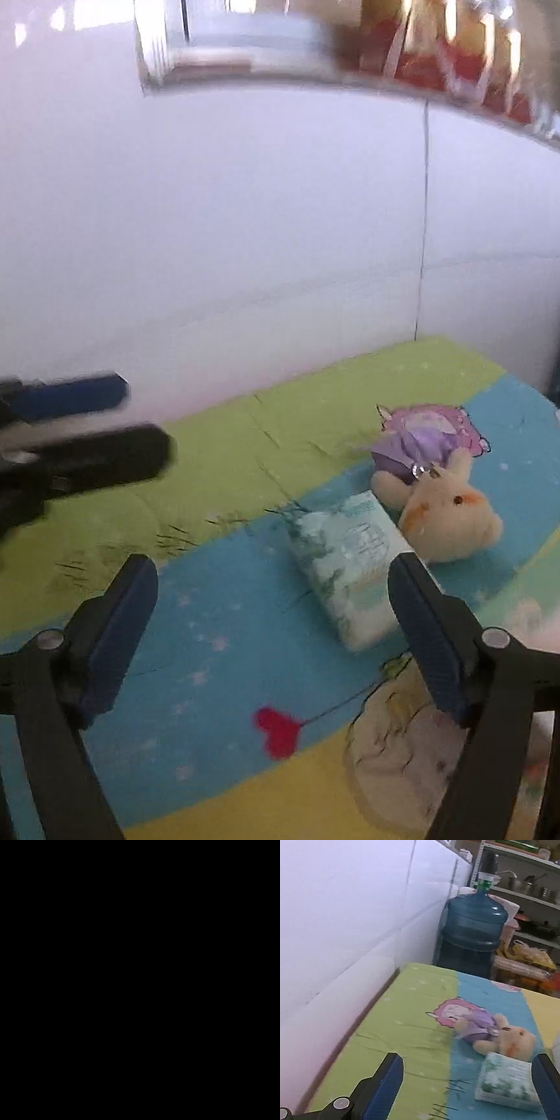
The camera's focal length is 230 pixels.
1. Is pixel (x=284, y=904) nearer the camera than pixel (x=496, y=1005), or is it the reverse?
pixel (x=284, y=904)
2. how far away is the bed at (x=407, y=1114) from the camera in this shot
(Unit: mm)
184
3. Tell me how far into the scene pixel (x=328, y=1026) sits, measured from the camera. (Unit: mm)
241
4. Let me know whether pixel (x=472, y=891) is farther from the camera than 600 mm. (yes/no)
Yes
